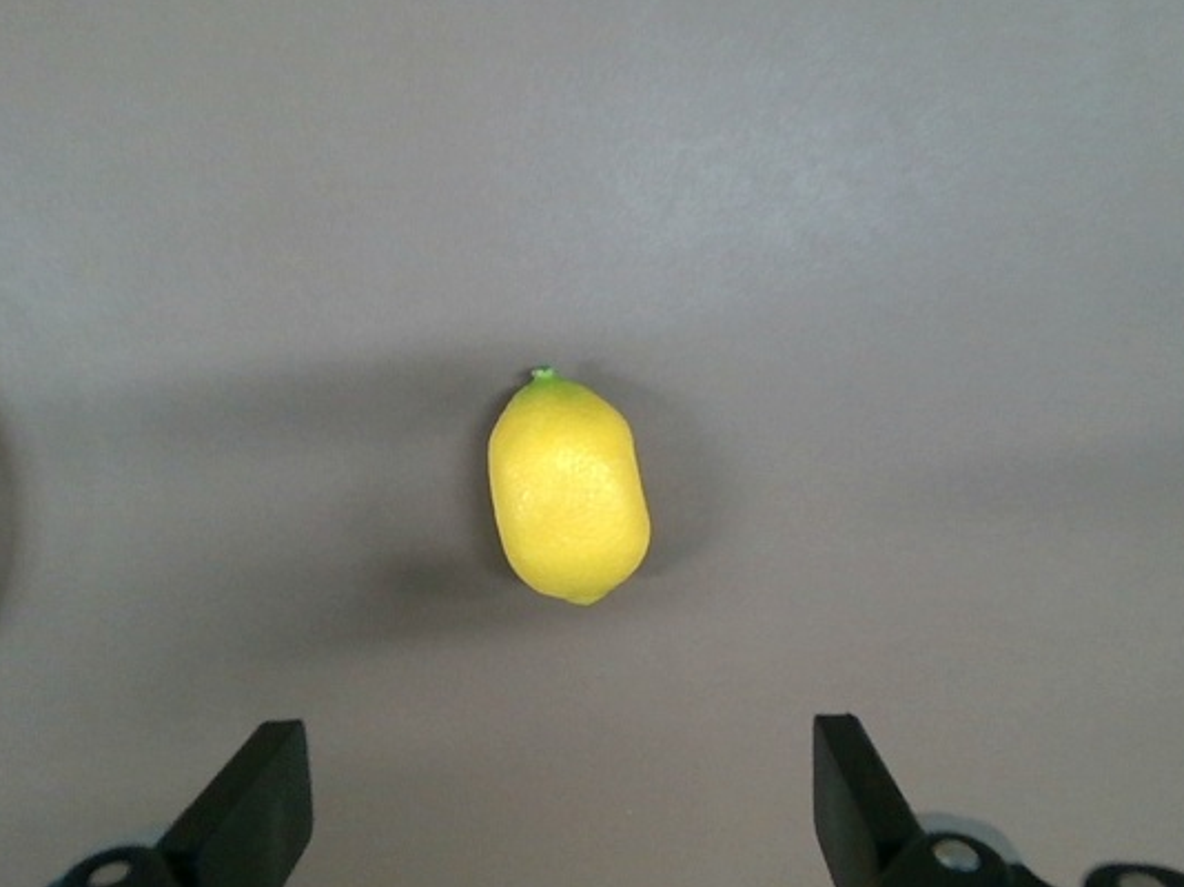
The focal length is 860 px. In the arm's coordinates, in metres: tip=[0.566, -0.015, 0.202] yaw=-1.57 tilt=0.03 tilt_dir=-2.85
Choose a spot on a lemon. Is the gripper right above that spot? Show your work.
Lemon: pixel (566, 488)
Going straight down, the gripper lands at: (581, 521)
Error right in the picture ≈ -0.005 m
Error up in the picture ≈ 0.012 m
Picture right, in the arm's axes = (cos(yaw), sin(yaw)) = (cos(-1.57), sin(-1.57)) = (0.001, -1.000)
Picture up, in the arm's axes = (-sin(yaw), cos(yaw)) = (1.000, 0.001)
Move = error right * picture right + error up * picture up = -0.005 * (0.001, -1.000) + 0.012 * (1.000, 0.001) = (0.012, 0.005) m
Goal = tip + move = (0.566, -0.015) + (0.012, 0.005) = (0.578, -0.010) m
Distance to move = sqrt(0.012^2 + 0.005^2) = 0.013 m
Lined up (within 0.02 m)? 0.013 < 0.02, so yes
